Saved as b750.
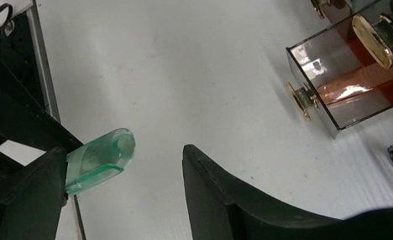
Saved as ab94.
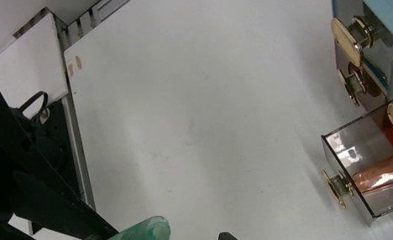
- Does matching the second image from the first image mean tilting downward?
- No
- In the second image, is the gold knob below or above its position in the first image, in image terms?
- Below
